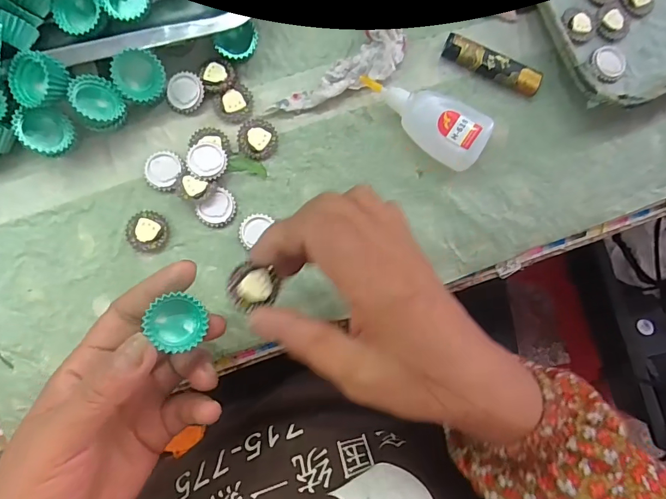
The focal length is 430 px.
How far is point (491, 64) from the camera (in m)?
0.324
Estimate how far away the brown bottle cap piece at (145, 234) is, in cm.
30.0
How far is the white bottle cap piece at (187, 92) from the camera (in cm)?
30.5
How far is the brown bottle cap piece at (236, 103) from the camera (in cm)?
30.9
